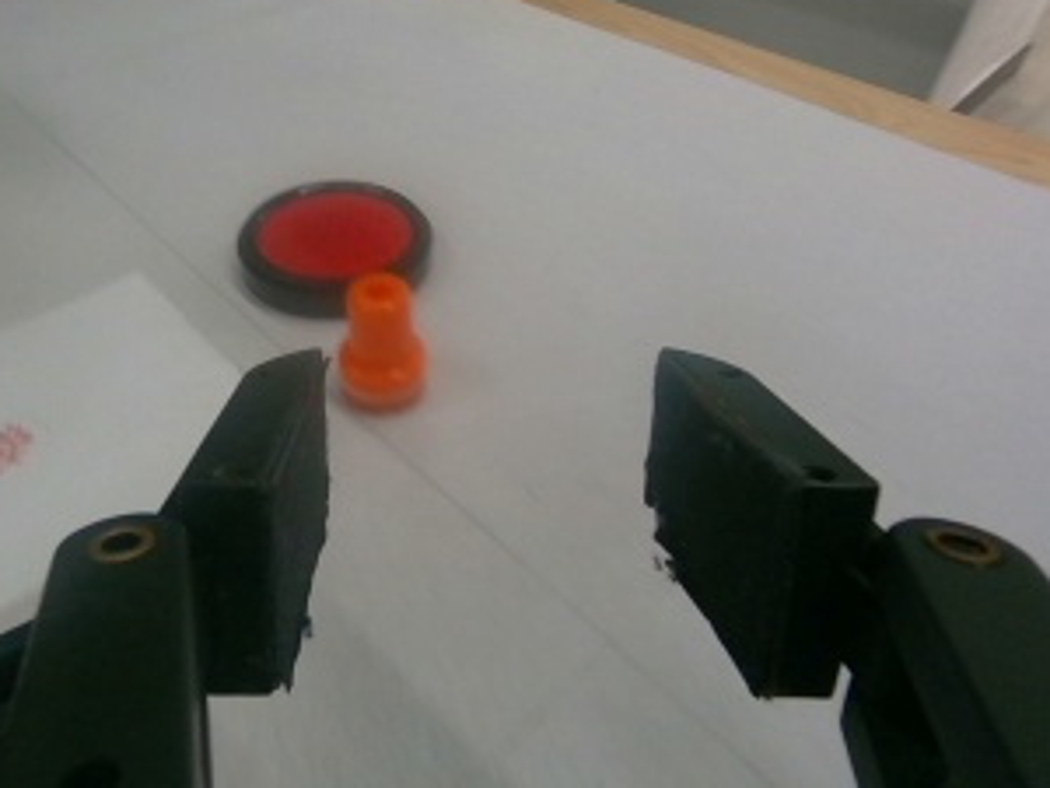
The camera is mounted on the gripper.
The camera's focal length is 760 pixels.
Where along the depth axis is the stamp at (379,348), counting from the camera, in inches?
8.6 inches.
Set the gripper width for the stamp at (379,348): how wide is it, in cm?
2.4 centimeters.
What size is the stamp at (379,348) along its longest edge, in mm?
41 millimeters.
